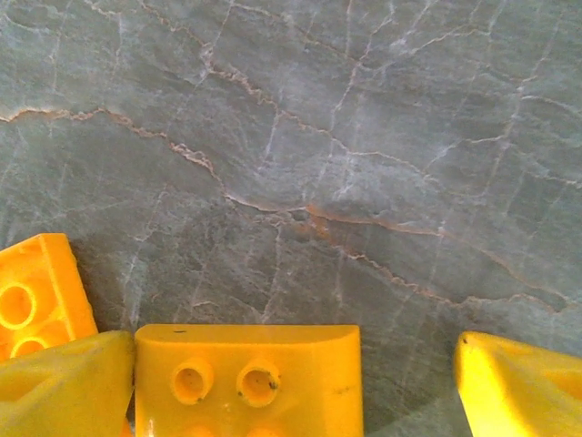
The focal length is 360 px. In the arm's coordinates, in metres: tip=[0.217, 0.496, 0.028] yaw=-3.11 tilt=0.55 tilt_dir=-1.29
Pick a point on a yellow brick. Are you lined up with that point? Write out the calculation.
Yellow brick: at (246, 382)
Going straight down, the gripper lands at: (296, 349)
Error right in the image ≈ -0.010 m
Error up in the image ≈ -0.005 m
Image right, in the arm's axes = (cos(yaw), sin(yaw)) = (cos(-3.11), sin(-3.11)) = (-1.000, -0.032)
Image up, in the arm's axes = (-sin(yaw), cos(yaw)) = (0.032, -1.000)
Move = error right × image right + error up × image up = -0.010 × (-1.000, -0.032) + (-0.005) × (0.032, -1.000) = (0.010, 0.005) m
Target = tip + move = (0.217, 0.496) + (0.010, 0.005) = (0.227, 0.501) m
Distance to move = √(0.010² + 0.005²) = 0.011 m
Lined up (within 0.02 m)? 0.011 < 0.02, so yes
